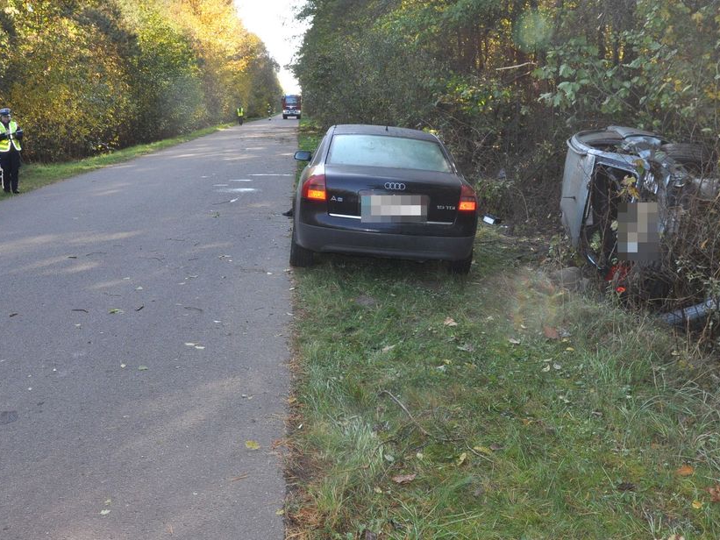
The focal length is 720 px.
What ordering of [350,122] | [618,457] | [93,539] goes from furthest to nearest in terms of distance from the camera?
[350,122] > [618,457] > [93,539]

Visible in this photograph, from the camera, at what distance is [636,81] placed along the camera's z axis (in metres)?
5.75

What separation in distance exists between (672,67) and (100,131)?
24.4 metres

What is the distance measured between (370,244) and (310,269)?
114 centimetres

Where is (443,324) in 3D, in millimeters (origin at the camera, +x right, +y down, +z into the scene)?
(660, 435, 5747)

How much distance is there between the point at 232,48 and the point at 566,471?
5416cm

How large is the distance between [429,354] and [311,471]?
1.72 metres

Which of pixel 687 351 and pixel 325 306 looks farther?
pixel 325 306

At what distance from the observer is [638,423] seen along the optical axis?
13.1 feet

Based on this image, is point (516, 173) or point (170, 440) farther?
point (516, 173)

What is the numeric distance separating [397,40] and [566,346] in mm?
11500

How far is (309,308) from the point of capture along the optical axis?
20.3 ft

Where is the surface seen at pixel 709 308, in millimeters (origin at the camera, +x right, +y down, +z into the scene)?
(2342, 256, 4910)

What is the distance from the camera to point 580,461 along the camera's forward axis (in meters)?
3.64

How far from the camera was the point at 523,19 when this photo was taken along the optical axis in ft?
40.1

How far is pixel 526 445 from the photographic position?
381 cm

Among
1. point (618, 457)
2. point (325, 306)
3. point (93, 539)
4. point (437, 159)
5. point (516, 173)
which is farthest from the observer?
point (516, 173)

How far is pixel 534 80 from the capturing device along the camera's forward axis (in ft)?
39.8

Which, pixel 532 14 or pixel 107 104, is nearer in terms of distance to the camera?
pixel 532 14

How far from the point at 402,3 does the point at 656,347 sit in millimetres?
13624

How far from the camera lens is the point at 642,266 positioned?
5585 mm

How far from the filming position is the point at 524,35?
1229 centimetres

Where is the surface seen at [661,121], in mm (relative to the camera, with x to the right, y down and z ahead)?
(2504, -1235, 6063)
